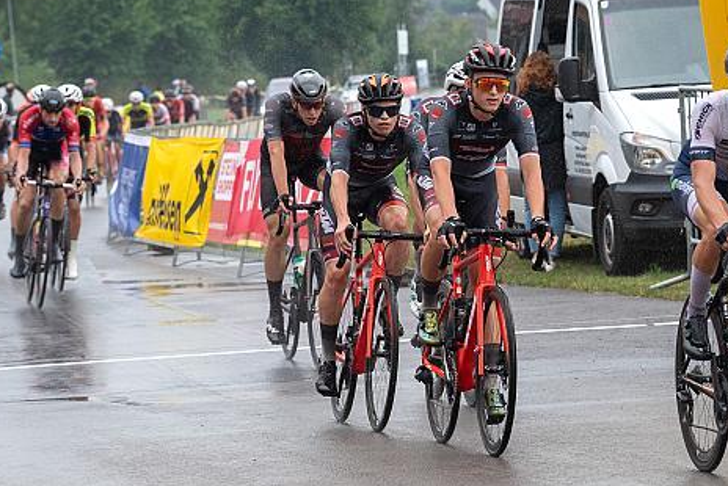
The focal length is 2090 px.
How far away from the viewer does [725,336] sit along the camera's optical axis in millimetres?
8965

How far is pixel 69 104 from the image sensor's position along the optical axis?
2151 centimetres

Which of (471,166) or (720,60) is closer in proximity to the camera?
(471,166)

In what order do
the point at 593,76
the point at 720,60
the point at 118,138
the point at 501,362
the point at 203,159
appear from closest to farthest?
the point at 501,362 < the point at 720,60 < the point at 593,76 < the point at 203,159 < the point at 118,138

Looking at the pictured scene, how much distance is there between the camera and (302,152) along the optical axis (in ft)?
47.1

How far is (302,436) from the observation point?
1077 centimetres

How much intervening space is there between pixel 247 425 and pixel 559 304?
6.32 m

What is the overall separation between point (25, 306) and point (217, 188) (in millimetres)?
4442

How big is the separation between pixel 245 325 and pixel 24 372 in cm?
296

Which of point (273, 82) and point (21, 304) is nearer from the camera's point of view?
point (21, 304)

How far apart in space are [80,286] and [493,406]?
486 inches

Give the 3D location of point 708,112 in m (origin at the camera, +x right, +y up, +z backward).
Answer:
(1.50, 0.57, -9.09)

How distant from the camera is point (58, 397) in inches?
505

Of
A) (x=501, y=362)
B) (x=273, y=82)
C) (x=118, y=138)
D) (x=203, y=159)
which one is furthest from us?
(x=273, y=82)

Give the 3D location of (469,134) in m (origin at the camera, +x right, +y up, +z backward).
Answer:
(0.54, 0.56, -10.76)

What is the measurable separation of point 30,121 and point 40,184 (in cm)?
61

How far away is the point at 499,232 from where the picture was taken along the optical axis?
997cm

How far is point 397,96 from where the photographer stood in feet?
36.0

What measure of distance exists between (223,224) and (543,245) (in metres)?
13.6

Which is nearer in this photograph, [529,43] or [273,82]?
[529,43]

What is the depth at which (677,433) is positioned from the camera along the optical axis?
33.6 ft

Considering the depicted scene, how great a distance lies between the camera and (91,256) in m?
26.1

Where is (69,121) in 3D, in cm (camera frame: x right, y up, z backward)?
(-280, 116, -2002)
